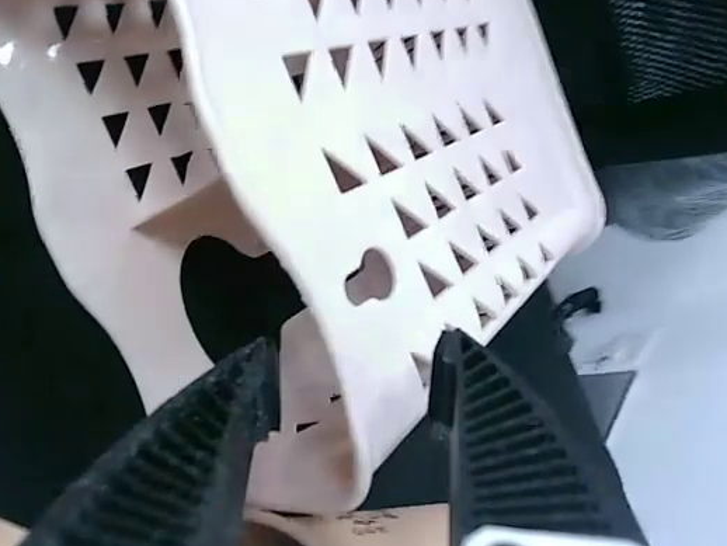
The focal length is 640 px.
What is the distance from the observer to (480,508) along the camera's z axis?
88 millimetres

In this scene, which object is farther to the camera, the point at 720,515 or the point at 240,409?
the point at 720,515

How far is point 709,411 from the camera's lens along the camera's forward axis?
998mm

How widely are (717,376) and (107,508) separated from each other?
1.15 metres

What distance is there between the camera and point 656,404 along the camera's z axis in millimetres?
1076

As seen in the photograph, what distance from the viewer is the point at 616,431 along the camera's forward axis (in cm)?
106.5

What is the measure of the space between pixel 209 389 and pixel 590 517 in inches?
2.54

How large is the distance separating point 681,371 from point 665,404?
0.08 metres

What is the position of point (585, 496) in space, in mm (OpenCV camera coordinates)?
(31, 31, 91)

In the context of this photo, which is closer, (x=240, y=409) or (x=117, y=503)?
(x=117, y=503)

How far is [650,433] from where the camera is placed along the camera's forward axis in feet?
3.36

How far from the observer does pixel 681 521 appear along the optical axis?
853mm

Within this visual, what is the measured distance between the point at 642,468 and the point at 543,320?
76.6 cm

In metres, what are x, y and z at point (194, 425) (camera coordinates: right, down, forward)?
(-0.028, 0.025, 0.104)

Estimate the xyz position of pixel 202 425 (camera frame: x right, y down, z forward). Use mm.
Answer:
(-27, 25, 105)

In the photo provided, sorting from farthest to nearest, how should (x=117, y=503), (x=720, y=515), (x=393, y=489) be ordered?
(x=720, y=515)
(x=393, y=489)
(x=117, y=503)

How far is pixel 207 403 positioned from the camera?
0.362ft

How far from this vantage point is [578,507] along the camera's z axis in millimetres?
90

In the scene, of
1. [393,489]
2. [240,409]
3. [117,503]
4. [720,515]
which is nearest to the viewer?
[117,503]

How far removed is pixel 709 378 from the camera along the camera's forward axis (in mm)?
1063

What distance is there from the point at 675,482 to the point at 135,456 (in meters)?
0.98

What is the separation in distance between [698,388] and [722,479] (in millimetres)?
209
